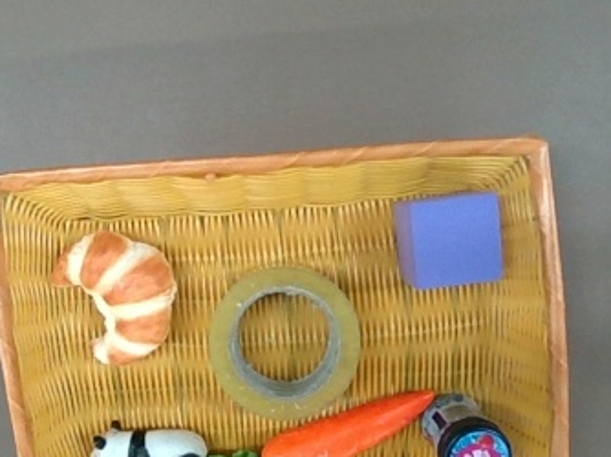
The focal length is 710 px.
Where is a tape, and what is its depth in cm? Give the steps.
Pixel: (273, 397)
Opposite edges: (284, 267), (284, 419)
Size in the image = 419 - 267 = 152 px
Physical size ≈ 11.3 cm
Depth = focal length × physical size / size in the image = 710 × 11.3 / 152 = 52.8 cm
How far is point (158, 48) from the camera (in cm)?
53.4
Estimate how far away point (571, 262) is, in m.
0.551
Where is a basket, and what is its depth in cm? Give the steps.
Pixel: (227, 218)
Opposite edges: (2, 364), (563, 331)
Size in the image = √((563 - 2)² + (364 - 331)²) = 562 px
Physical size ≈ 39.3 cm
Depth = focal length × physical size / size in the image = 710 × 39.3 / 562 = 49.6 cm
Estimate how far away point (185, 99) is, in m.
0.539
